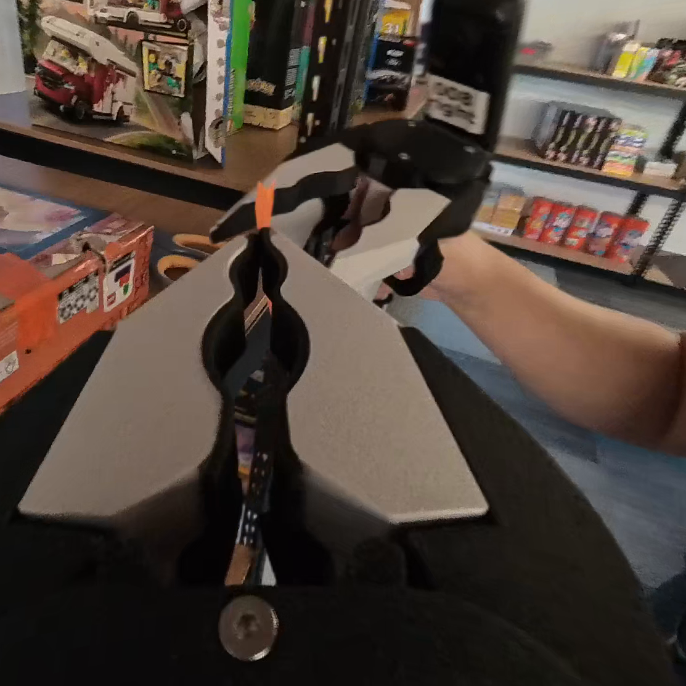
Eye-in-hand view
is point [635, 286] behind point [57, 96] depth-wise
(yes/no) yes
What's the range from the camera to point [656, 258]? 85.6 inches
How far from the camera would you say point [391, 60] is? 39.3 inches
